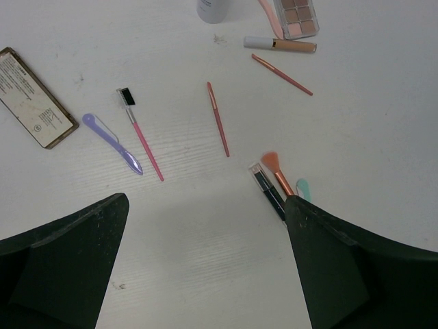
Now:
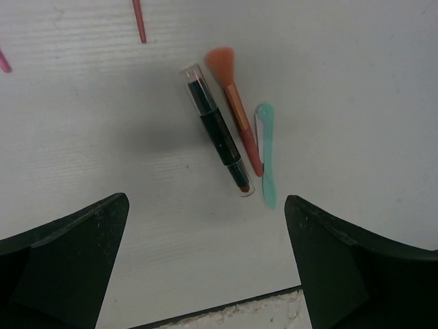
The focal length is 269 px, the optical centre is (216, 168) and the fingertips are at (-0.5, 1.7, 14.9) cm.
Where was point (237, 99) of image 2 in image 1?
[283, 179]
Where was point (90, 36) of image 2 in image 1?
[201, 157]
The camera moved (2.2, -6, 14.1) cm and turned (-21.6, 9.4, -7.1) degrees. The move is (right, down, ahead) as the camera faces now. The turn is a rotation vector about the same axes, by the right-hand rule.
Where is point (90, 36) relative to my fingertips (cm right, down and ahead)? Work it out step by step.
In image 1: (201, 157)
Lens distortion: small
With the camera's turn undone = (201, 157) rotated by (21.6, -9.4, 7.1) degrees = (160, 42)
Parallax in x = 160 - 90 = 70 px
Pixels from centre = 160 - 216 = -56 px
Depth = (focal length * move right - pixels from centre * move ahead) / parallax = (269 * 2.2 - (-56) * 14.1) / 70 = (591.8 - (-789.6)) / 70 = 1381.4 / 70 = 19.7 cm
Right of the camera ≈ -9.3 cm
Down from the camera ≈ -9.8 cm
From the fingertips = (right, down, depth) - fingertips = (-9.3, -9.8, 19.7) - (-0.5, 1.7, 14.9) = (-8.8, -11.5, 4.8) cm
Is that point where the fingertips would close? no
